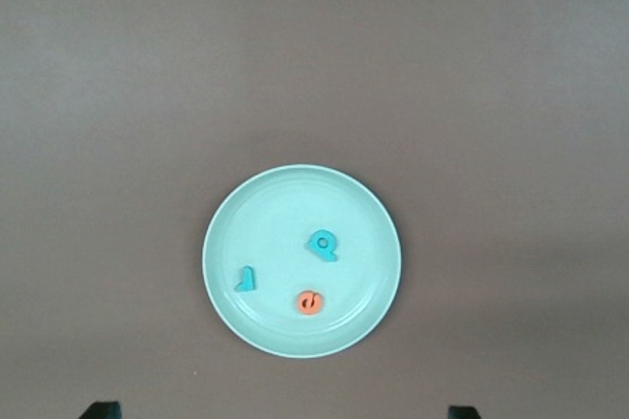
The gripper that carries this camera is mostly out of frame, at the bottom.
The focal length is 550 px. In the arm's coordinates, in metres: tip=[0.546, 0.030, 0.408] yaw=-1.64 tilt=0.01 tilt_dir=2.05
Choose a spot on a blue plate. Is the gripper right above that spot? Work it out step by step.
Blue plate: pixel (301, 251)
Where the gripper would land: (316, 227)
Offset right in the image ≈ -0.015 m
Offset up in the image ≈ -0.025 m
Image right, in the arm's axes = (cos(yaw), sin(yaw)) = (cos(-1.64), sin(-1.64)) = (-0.069, -0.998)
Image up, in the arm's axes = (-sin(yaw), cos(yaw)) = (0.998, -0.069)
Move = offset right * image right + offset up * image up = -0.015 * (-0.069, -0.998) + (-0.025) * (0.998, -0.069) = (-0.024, 0.017) m
Goal = tip + move = (0.546, 0.030) + (-0.024, 0.017) = (0.522, 0.047) m
Distance to move = sqrt((-0.024)^2 + 0.017^2) = 0.029 m
Lined up (within 0.02 m)? 0.029 >= 0.02, so no
